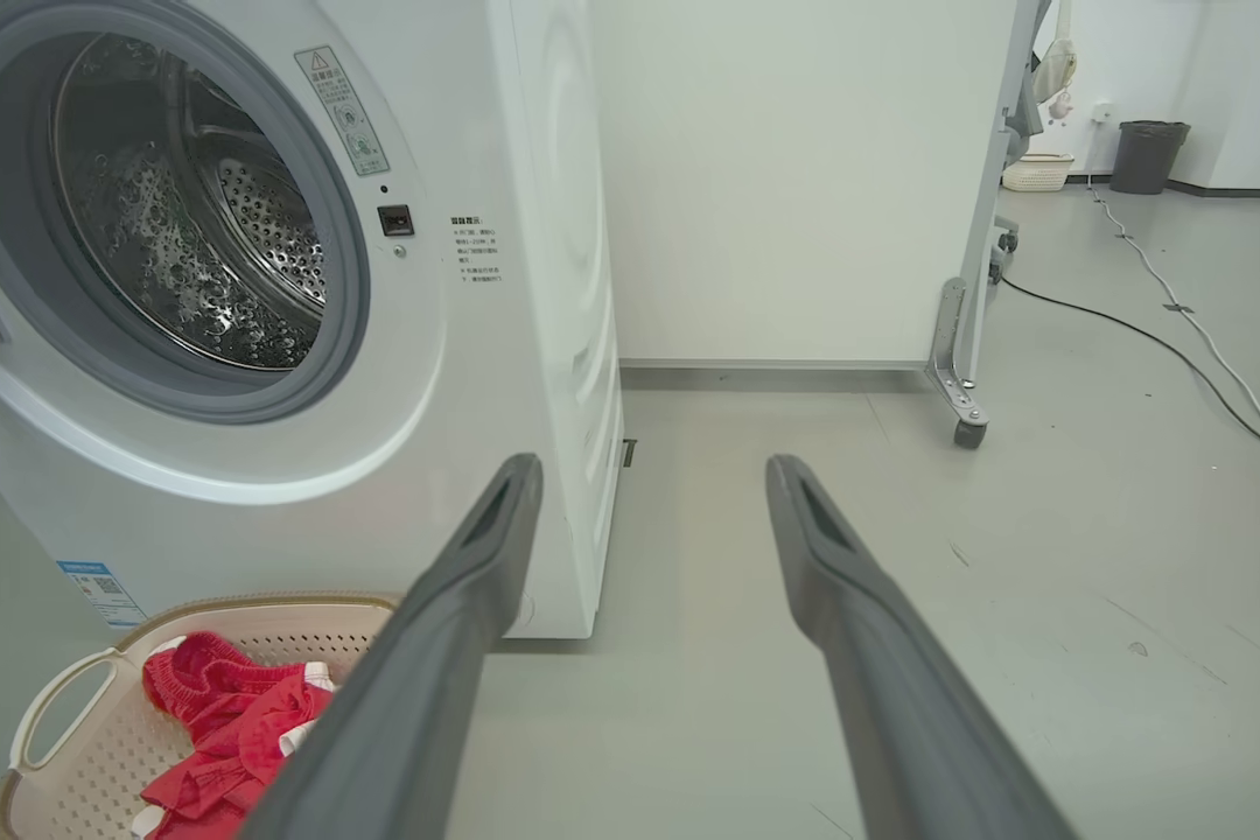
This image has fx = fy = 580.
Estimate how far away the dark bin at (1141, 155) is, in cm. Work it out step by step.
True size ≈ 21.7 cm
Endpoints: (1118, 151), (1174, 161)
Size in pixels = √((1174 − 1118)² + (161 − 151)²) = 57 px
Depth = focal length × true size ÷ size in pixels = 580 × 21.7 ÷ 57 = 220.8 cm
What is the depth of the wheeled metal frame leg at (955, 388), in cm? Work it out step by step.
True size ≈ 25.8 cm
Endpoints: (941, 293), (964, 447)
Size in pixels = √((964 − 941)² + (447 − 293)²) = 156 px
Depth = focal length × true size ÷ size in pixels = 580 × 25.8 ÷ 156 = 95.9 cm
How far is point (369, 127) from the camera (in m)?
0.36
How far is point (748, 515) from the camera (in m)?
0.80
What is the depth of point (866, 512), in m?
0.80
